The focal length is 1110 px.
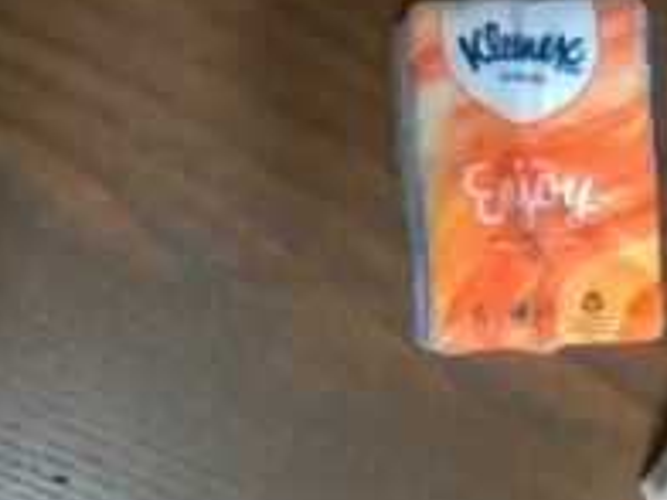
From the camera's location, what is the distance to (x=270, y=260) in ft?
0.85

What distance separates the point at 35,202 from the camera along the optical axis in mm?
255

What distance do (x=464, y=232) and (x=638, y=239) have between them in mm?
38

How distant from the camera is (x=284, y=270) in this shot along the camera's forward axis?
10.18 inches

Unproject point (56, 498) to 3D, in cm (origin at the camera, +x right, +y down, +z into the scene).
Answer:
(-6.5, 5.8, 25.5)

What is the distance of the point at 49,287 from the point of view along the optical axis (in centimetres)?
25.5

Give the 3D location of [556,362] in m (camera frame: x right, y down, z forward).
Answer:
(0.053, 0.027, 0.263)

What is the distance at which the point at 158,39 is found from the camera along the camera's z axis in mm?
257

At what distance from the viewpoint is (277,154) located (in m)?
0.26

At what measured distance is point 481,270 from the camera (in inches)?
9.09

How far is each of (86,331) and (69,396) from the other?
16mm

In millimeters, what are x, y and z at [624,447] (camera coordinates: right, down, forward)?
(71, 48, 264)

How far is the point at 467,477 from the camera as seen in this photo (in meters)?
0.26

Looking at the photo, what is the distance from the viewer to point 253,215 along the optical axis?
10.16 inches

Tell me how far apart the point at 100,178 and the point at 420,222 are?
0.246 feet

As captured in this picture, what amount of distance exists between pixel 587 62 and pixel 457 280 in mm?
54
